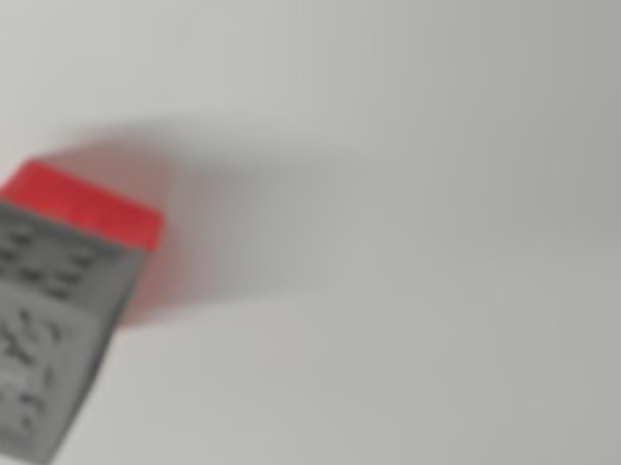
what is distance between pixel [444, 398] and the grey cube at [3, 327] 18.7 cm.
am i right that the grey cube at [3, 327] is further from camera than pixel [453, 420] No.
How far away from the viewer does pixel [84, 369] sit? 34.5 cm.
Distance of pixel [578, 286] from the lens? 43.3 cm.
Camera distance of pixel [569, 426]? 45.5 cm.
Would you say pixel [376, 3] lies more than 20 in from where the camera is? No.
